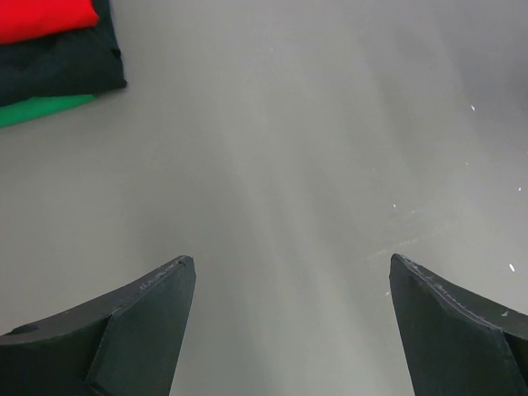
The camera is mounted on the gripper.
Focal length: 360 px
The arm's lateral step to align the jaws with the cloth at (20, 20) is 22 cm to the left.
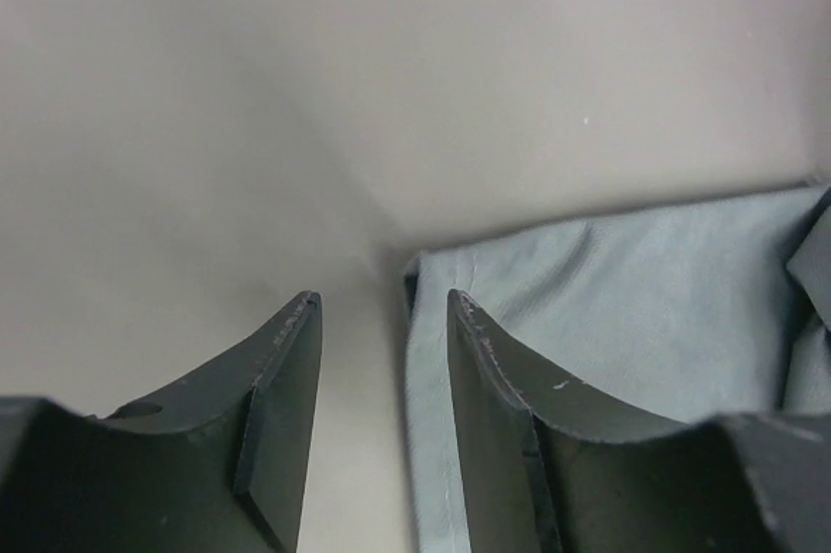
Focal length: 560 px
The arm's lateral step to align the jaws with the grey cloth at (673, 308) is 10 cm to the right.
